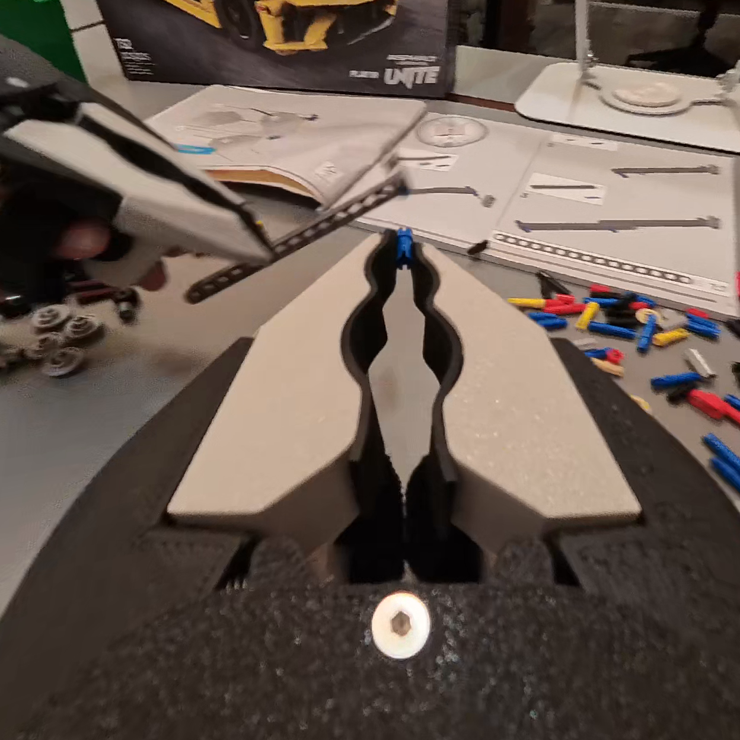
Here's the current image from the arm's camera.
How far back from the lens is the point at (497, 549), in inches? 2.9 inches
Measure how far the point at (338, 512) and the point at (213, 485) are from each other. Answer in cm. 1.8 centimetres
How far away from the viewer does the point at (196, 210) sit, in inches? 7.6 inches
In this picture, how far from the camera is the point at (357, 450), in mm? 76 millimetres
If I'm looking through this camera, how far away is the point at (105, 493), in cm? 7.4 centimetres
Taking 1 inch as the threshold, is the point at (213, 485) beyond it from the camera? yes
